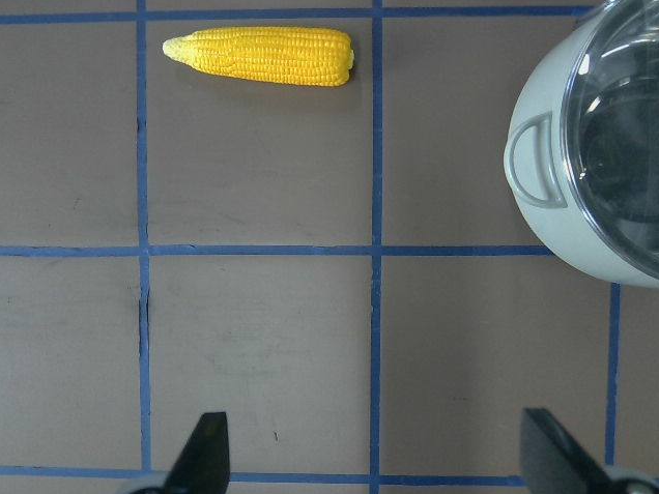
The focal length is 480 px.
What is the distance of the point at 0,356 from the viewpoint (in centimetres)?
50.8

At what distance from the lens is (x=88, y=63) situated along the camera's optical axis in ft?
1.611

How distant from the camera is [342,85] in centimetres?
48.1

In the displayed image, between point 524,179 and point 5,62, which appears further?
point 5,62

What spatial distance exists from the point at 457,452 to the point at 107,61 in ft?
1.762

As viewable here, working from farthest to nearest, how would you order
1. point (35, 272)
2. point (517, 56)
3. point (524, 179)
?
point (35, 272) → point (517, 56) → point (524, 179)

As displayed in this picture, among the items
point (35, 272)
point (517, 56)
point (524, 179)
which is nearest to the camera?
point (524, 179)

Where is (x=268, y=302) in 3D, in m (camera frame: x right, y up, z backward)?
(-0.062, -0.057, -0.493)

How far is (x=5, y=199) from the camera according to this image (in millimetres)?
501

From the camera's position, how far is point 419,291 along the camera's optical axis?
0.485 metres

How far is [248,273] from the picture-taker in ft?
1.615

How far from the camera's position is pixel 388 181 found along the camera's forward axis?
1.583ft

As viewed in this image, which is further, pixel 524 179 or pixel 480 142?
pixel 480 142

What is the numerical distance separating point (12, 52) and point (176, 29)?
0.172 meters

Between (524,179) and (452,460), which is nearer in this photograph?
(524,179)

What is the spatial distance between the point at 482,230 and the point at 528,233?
0.046 metres

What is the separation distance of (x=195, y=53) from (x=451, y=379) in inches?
15.98

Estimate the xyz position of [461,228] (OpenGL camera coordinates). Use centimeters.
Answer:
(13.3, 1.9, -48.1)

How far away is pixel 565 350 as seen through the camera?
481 mm

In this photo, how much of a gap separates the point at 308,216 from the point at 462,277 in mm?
168

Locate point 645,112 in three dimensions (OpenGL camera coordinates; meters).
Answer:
(0.280, 0.120, -0.420)

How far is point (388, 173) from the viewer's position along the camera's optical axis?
482 mm

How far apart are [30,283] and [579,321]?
0.566 meters
